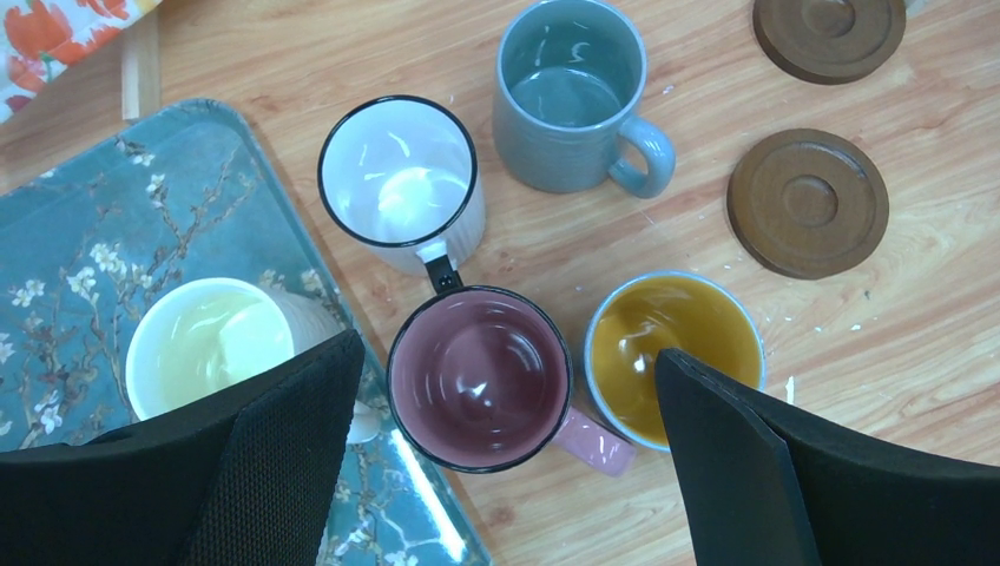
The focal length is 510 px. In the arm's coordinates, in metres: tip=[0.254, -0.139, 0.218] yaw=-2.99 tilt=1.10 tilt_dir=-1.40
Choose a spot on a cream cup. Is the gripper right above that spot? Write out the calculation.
Cream cup: at (212, 348)
Going straight down, the gripper lands at: (519, 380)
Error right in the image ≈ -0.202 m
Error up in the image ≈ 0.016 m
Image right, in the arm's axes = (cos(yaw), sin(yaw)) = (cos(-2.99), sin(-2.99)) = (-0.989, -0.151)
Image up, in the arm's axes = (-sin(yaw), cos(yaw)) = (0.151, -0.989)
Move = error right × image right + error up × image up = -0.202 × (-0.989, -0.151) + 0.016 × (0.151, -0.989) = (0.202, 0.015) m
New position = tip + move = (0.254, -0.139) + (0.202, 0.015) = (0.456, -0.124) m
Distance to move = √(0.202² + 0.015²) = 0.203 m
Lined up (within 0.02 m)? 0.203 ≥ 0.02, so no
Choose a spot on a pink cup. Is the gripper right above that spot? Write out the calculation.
Pink cup: at (480, 377)
Going straight down, the gripper lands at: (519, 380)
Error right in the image ≈ -0.026 m
Error up in the image ≈ 0.002 m
Image right, in the arm's axes = (cos(yaw), sin(yaw)) = (cos(-2.99), sin(-2.99)) = (-0.989, -0.151)
Image up, in the arm's axes = (-sin(yaw), cos(yaw)) = (0.151, -0.989)
Move = error right × image right + error up × image up = -0.026 × (-0.989, -0.151) + 0.002 × (0.151, -0.989) = (0.026, 0.002) m
New position = tip + move = (0.254, -0.139) + (0.026, 0.002) = (0.280, -0.137) m
Distance to move = √(0.026² + 0.002²) = 0.026 m
Lined up (within 0.02 m)? 0.026 ≥ 0.02, so no
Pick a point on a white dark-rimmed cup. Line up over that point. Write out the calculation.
White dark-rimmed cup: at (400, 177)
Going straight down, the gripper lands at: (519, 380)
Error right in the image ≈ -0.079 m
Error up in the image ≈ 0.129 m
Image right, in the arm's axes = (cos(yaw), sin(yaw)) = (cos(-2.99), sin(-2.99)) = (-0.989, -0.151)
Image up, in the arm's axes = (-sin(yaw), cos(yaw)) = (0.151, -0.989)
Move = error right × image right + error up × image up = -0.079 × (-0.989, -0.151) + 0.129 × (0.151, -0.989) = (0.098, -0.116) m
New position = tip + move = (0.254, -0.139) + (0.098, -0.116) = (0.352, -0.255) m
Distance to move = √(0.098² + (-0.116)²) = 0.152 m
Lined up before the move (within 0.02 m)? 0.152 ≥ 0.02, so no
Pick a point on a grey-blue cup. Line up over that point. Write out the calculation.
Grey-blue cup: at (571, 94)
Going straight down, the gripper lands at: (519, 380)
Error right in the image ≈ 0.035 m
Error up in the image ≈ 0.211 m
Image right, in the arm's axes = (cos(yaw), sin(yaw)) = (cos(-2.99), sin(-2.99)) = (-0.989, -0.151)
Image up, in the arm's axes = (-sin(yaw), cos(yaw)) = (0.151, -0.989)
Move = error right × image right + error up × image up = 0.035 × (-0.989, -0.151) + 0.211 × (0.151, -0.989) = (-0.003, -0.214) m
New position = tip + move = (0.254, -0.139) + (-0.003, -0.214) = (0.251, -0.353) m
Distance to move = √((-0.003)² + (-0.214)²) = 0.214 m
Lined up before the move (within 0.02 m)? 0.214 ≥ 0.02, so no
